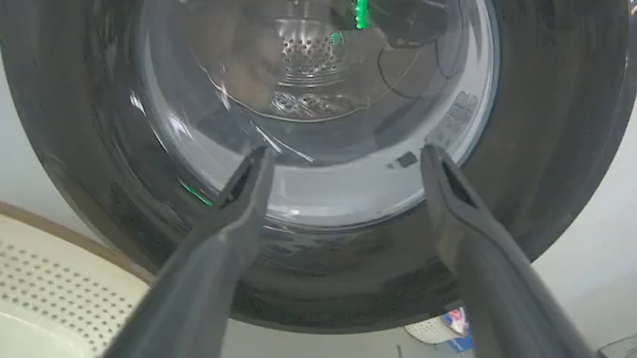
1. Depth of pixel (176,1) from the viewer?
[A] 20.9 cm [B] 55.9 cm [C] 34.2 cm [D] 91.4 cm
[C] 34.2 cm
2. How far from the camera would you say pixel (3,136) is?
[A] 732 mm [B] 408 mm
[B] 408 mm
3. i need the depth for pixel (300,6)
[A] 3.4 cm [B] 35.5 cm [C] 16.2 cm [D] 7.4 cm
[B] 35.5 cm
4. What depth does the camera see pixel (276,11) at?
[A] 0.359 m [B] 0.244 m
[A] 0.359 m
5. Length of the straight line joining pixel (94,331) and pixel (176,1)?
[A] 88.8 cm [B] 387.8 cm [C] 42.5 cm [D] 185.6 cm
[C] 42.5 cm
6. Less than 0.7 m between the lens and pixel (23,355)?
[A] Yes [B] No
[A] Yes
